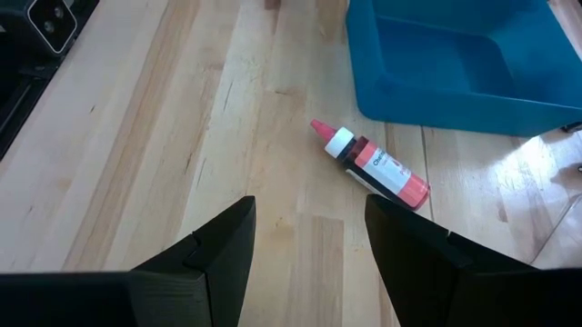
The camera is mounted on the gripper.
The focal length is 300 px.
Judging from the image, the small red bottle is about 11.8 centimeters long.
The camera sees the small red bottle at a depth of 25.0 centimeters.
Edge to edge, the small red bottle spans 3.3 centimeters.
